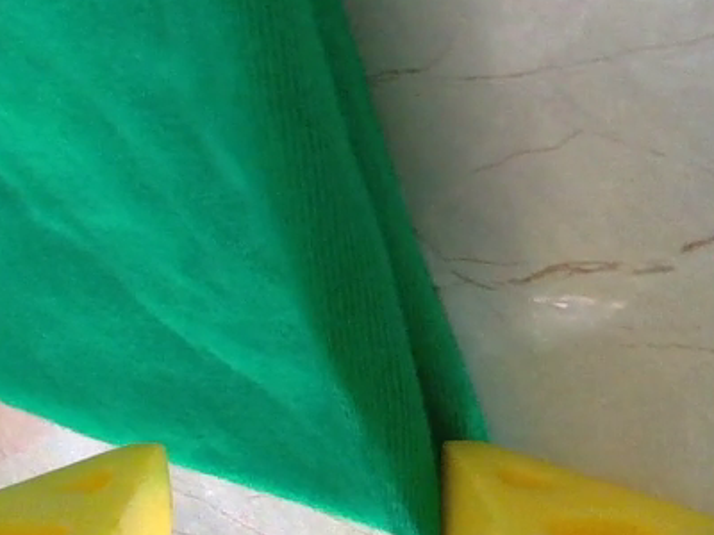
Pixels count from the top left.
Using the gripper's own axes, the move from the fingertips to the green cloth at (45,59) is 4.0 centimeters to the left, 4.6 centimeters up and 4.0 centimeters forward.
